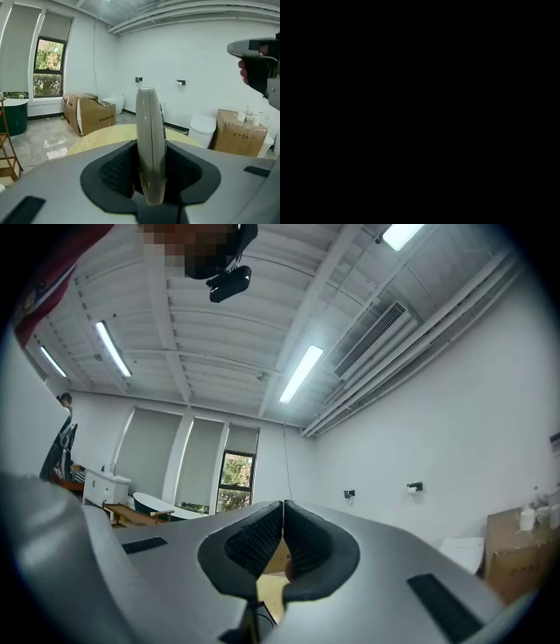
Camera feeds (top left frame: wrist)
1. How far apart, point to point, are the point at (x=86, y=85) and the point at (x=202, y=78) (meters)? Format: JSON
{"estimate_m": 3.43}
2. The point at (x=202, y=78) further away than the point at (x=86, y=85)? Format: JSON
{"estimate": false}
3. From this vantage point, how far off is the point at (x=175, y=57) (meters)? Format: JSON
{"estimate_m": 2.14}
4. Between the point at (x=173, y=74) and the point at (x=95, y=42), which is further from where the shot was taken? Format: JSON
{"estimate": "point at (x=95, y=42)"}
